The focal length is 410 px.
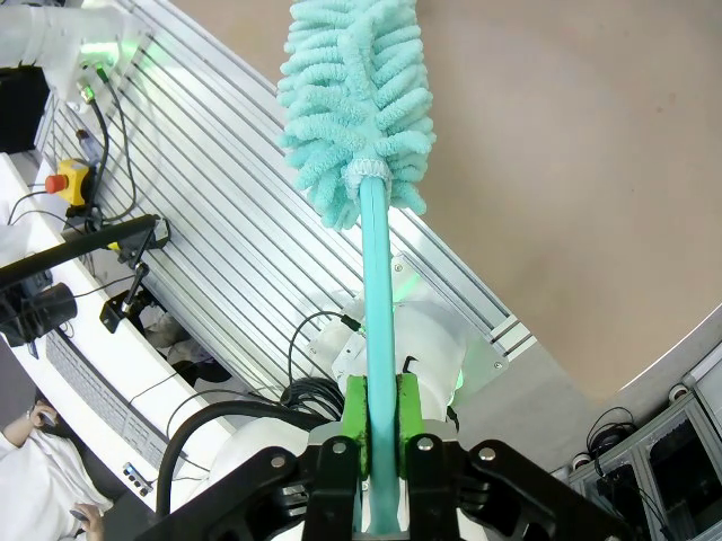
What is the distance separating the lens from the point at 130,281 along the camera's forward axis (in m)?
0.71

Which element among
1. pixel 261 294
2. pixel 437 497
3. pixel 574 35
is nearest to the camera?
pixel 437 497

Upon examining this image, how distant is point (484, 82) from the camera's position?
1.126ft

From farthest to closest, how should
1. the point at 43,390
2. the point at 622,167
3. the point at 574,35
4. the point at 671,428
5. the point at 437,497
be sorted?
the point at 671,428, the point at 43,390, the point at 622,167, the point at 574,35, the point at 437,497

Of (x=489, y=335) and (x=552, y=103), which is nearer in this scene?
(x=552, y=103)

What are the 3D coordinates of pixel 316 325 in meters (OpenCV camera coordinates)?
(-0.068, 0.074, 0.651)

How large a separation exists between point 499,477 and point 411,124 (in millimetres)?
126

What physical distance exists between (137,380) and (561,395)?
57.56 inches

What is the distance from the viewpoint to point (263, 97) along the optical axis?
547mm

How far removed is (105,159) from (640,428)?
187.8cm

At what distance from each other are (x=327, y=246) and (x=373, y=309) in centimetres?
47.0

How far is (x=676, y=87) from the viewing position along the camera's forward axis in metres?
0.28

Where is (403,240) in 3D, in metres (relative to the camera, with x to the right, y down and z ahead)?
(0.062, -0.053, 0.561)

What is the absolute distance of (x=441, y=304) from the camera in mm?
572

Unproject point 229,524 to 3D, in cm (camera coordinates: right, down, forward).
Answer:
(-3.1, 5.8, 8.1)

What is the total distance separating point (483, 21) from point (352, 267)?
38.0 centimetres

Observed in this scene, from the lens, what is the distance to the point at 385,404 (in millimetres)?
125

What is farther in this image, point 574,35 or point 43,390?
point 43,390

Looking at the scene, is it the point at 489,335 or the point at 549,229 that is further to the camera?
the point at 489,335

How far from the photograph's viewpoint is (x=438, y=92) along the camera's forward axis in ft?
1.18

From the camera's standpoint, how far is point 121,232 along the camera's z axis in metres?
0.49

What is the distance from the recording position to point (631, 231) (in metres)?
0.35

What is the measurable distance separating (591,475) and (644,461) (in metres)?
0.29
